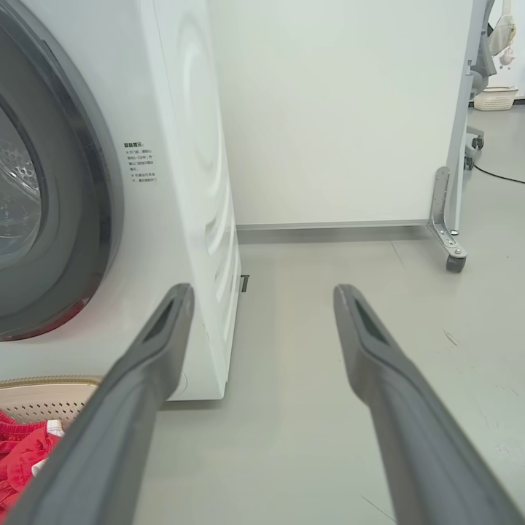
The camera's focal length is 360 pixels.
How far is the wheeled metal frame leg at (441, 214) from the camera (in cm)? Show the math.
Actual size ~ 24.9 cm
Edge pixels: (435, 179), (453, 271)
Size in pixels = sqrt((453 - 435)**2 + (271 - 179)**2) = 94 px
Depth = focal length * actual size / size in pixels = 360 * 24.9 / 94 = 95.4 cm
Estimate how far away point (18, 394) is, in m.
0.536
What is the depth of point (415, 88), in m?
0.839
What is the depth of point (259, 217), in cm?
106.9
